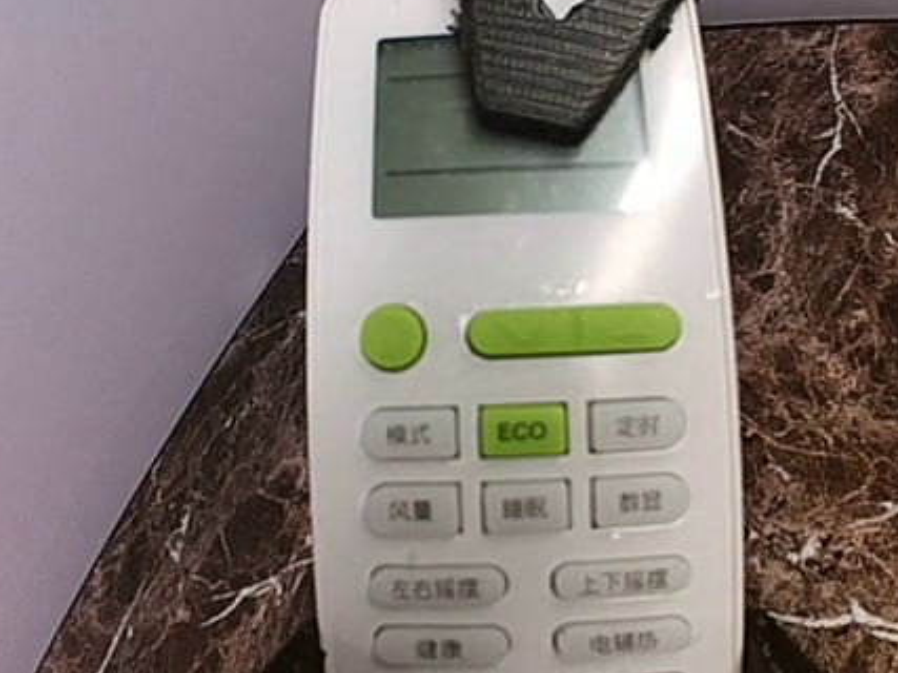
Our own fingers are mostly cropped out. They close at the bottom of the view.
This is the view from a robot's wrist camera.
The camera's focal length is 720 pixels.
The white remote control near column 526, row 495 has a depth from the camera of 8.1 centimetres.
The sideways correction needed to align the end effector with the white remote control near column 526, row 495 is 0.2 centimetres left.
